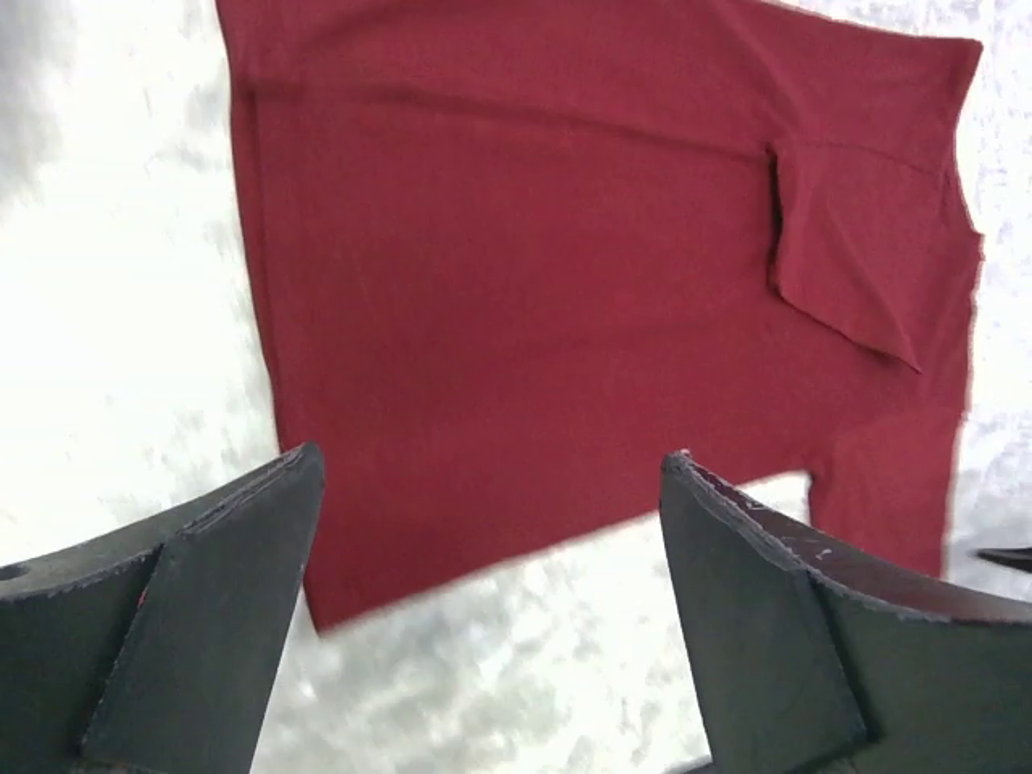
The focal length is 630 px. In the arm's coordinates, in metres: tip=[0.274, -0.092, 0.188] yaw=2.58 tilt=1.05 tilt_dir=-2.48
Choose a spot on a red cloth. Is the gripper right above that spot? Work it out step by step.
Red cloth: at (571, 241)
Where the gripper would land: (318, 449)
Error right in the picture ≈ 0.140 m
Error up in the picture ≈ 0.121 m
Picture right, in the arm's axes = (cos(yaw), sin(yaw)) = (cos(2.58), sin(2.58)) = (-0.846, 0.533)
Picture up, in the arm's axes = (-sin(yaw), cos(yaw)) = (-0.533, -0.846)
Move = error right · picture right + error up · picture up = 0.140 · (-0.846, 0.533) + 0.121 · (-0.533, -0.846) = (-0.183, -0.028) m
Goal = tip + move = (0.274, -0.092) + (-0.183, -0.028) = (0.091, -0.120) m
Length of the move = √((-0.183)² + (-0.028)²) = 0.185 m
Lined up (within 0.02 m)? 0.185 ≥ 0.02, so no
